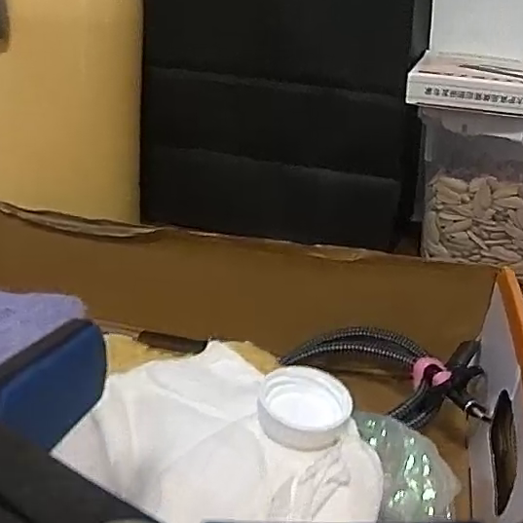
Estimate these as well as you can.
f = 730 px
For the white cap at pixel column 302, row 404, the width is 3.0 cm.
The box at pixel column 270, row 294 and the white cap at pixel column 302, row 404 differ in depth, and the closer of them is the white cap.
Straight-line distance, the box at pixel column 270, row 294 to the white cap at pixel column 302, row 404: 15.5 cm.
